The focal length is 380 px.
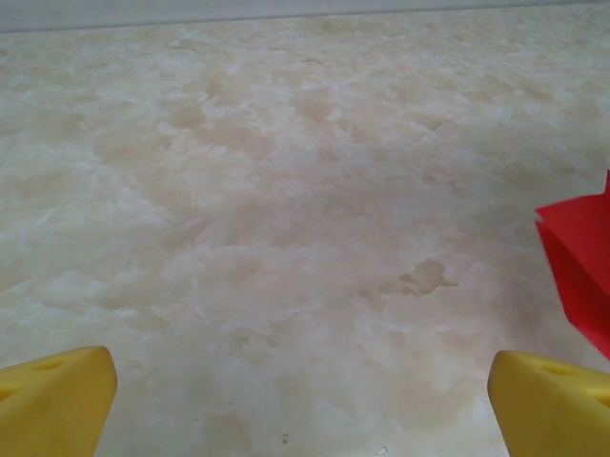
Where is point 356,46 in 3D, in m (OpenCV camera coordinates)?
(0.077, -0.245, 0.491)

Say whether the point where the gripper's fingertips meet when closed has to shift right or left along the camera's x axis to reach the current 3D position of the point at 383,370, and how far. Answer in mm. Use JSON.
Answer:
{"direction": "right", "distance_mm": 55}

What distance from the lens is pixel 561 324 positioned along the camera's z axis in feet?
0.899

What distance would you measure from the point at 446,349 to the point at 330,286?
9.2cm

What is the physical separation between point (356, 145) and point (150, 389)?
0.915 feet

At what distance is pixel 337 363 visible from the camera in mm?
247

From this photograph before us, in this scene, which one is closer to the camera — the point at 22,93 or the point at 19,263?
the point at 19,263

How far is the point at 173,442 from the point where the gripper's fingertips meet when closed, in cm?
16.5

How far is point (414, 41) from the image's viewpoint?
20.00 inches

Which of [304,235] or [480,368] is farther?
[304,235]

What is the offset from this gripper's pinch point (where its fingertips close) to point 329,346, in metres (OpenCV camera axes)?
(0.020, 0.043, 0.160)

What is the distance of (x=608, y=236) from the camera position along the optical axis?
20.4 cm

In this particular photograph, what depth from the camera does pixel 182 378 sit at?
235 millimetres

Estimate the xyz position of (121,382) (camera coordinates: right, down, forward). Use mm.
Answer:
(-110, 94, 231)

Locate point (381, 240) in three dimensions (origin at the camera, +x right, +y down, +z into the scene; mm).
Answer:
(68, 7, 308)

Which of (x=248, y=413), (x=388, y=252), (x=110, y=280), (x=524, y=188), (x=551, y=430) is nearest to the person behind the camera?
(x=551, y=430)

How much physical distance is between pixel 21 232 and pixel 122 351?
0.137 metres

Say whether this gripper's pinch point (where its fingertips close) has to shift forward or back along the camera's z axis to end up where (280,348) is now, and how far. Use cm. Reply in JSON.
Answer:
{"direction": "forward", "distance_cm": 15.7}

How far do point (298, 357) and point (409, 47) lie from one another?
0.440 metres

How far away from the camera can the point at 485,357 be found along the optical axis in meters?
0.255

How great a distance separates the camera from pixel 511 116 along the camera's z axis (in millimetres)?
422

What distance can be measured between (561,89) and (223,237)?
0.460 m

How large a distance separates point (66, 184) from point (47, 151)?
0.050 metres

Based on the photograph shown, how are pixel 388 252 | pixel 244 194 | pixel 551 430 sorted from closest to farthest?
pixel 551 430 < pixel 388 252 < pixel 244 194

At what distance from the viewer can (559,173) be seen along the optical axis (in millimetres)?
371

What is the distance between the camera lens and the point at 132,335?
0.249 meters
